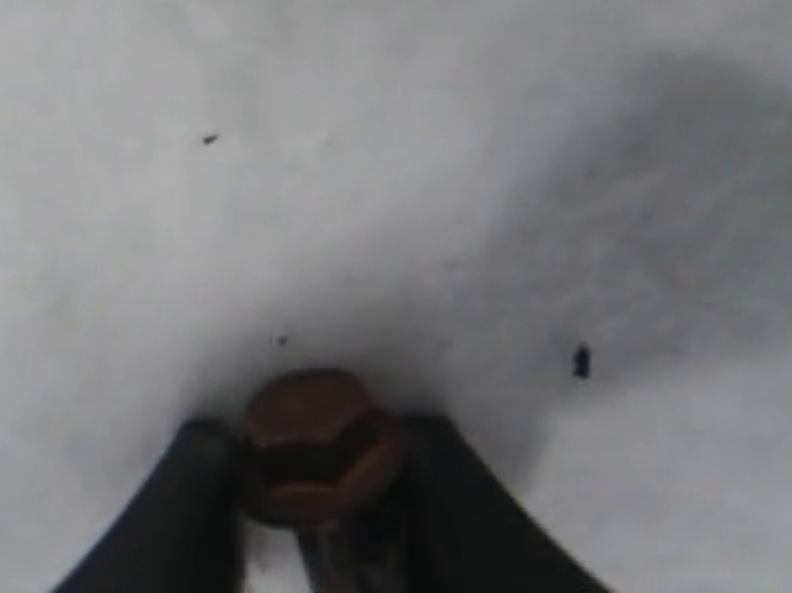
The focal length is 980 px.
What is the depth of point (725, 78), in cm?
10.4
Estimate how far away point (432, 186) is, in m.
0.108
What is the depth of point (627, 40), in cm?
10.2
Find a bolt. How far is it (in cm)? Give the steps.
Pixel: (325, 446)
Edge pixels: (321, 370), (325, 523)
Size in pixels = sqrt((325 - 321)^2 + (523 - 370)^2) = 153 px
Physical size ≈ 1.7 cm
Depth = focal length * physical size / size in pixels = 980 * 1.7 / 153 = 10.9 cm
